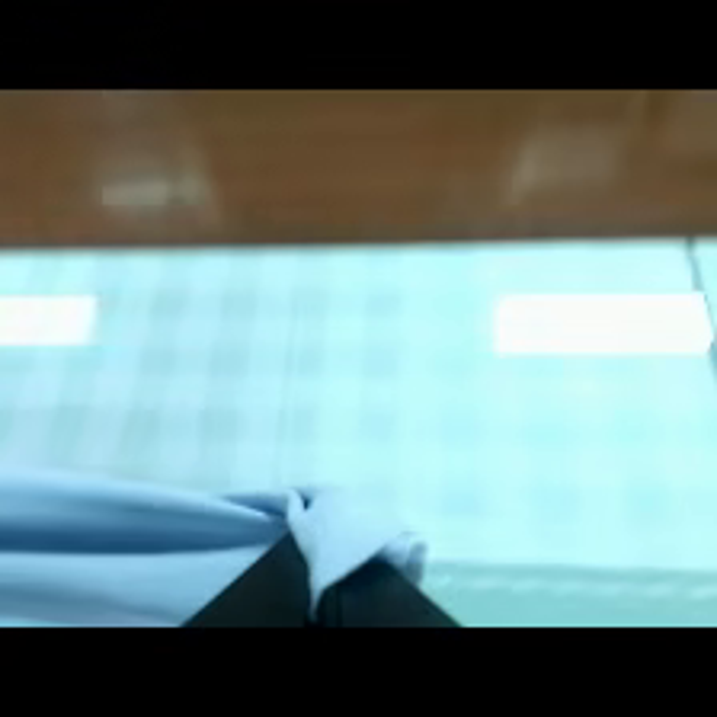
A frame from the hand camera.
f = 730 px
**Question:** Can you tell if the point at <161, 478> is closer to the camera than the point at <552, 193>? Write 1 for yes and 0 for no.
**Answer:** 1

